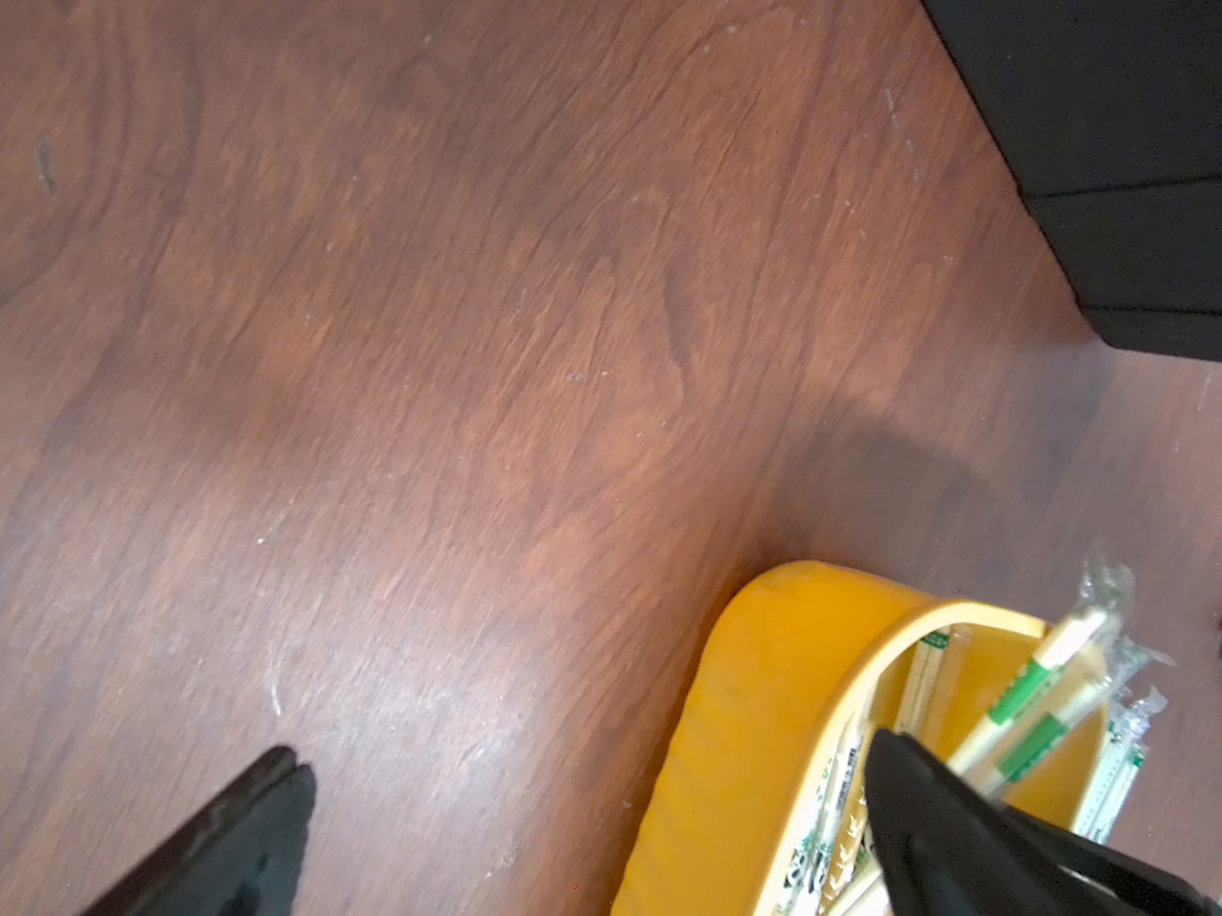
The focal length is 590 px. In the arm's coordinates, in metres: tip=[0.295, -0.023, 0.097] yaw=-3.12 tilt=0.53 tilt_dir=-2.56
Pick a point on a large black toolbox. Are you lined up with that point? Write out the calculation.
Large black toolbox: at (1199, 40)
Going straight down, the gripper lands at: (470, 554)
Offset right in the picture ≈ 0.186 m
Offset up in the picture ≈ 0.129 m
Picture right, in the arm's axes = (cos(yaw), sin(yaw)) = (cos(-3.12), sin(-3.12)) = (-1.000, -0.022)
Picture up, in the arm's axes = (-sin(yaw), cos(yaw)) = (0.022, -1.000)
Move = offset right × picture right + offset up × picture up = 0.186 × (-1.000, -0.022) + 0.129 × (0.022, -1.000) = (-0.183, -0.133) m
Target = tip + move = (0.295, -0.023) + (-0.183, -0.133) = (0.112, -0.156) m
Distance to move = √((-0.183)² + (-0.133)²) = 0.226 m
Lined up (within 0.02 m)? 0.226 ≥ 0.02, so no
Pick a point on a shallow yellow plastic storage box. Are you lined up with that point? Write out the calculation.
Shallow yellow plastic storage box: at (815, 634)
Going straight down, the gripper lands at: (470, 554)
Offset right in the picture ≈ 0.089 m
Offset up in the picture ≈ -0.024 m
Picture right, in the arm's axes = (cos(yaw), sin(yaw)) = (cos(-3.12), sin(-3.12)) = (-1.000, -0.022)
Picture up, in the arm's axes = (-sin(yaw), cos(yaw)) = (0.022, -1.000)
Move = offset right × picture right + offset up × picture up = 0.089 × (-1.000, -0.022) + (-0.024) × (0.022, -1.000) = (-0.090, 0.022) m
Target = tip + move = (0.295, -0.023) + (-0.090, 0.022) = (0.205, -0.001) m
Distance to move = √((-0.090)² + 0.022²) = 0.093 m
Lined up (within 0.02 m)? 0.093 ≥ 0.02, so no
